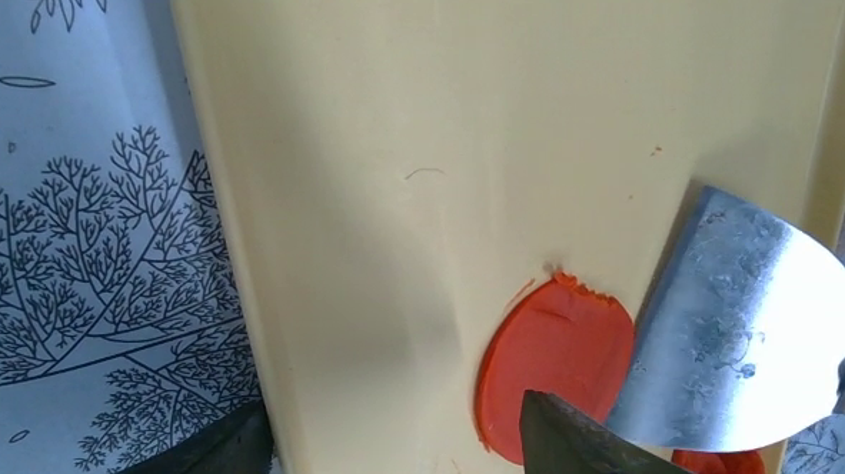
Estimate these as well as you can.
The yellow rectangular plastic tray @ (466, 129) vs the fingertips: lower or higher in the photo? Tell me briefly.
In the photo, the yellow rectangular plastic tray @ (466, 129) appears higher than the fingertips.
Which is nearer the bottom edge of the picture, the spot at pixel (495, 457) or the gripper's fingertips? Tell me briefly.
The spot at pixel (495, 457) is nearer the bottom of the picture than the gripper's fingertips.
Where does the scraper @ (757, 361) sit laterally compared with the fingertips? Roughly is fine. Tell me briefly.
Should be 5 inches right.
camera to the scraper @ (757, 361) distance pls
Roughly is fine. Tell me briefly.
Close to 8 inches.
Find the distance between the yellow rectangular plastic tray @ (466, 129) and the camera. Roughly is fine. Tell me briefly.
That's 6 inches.
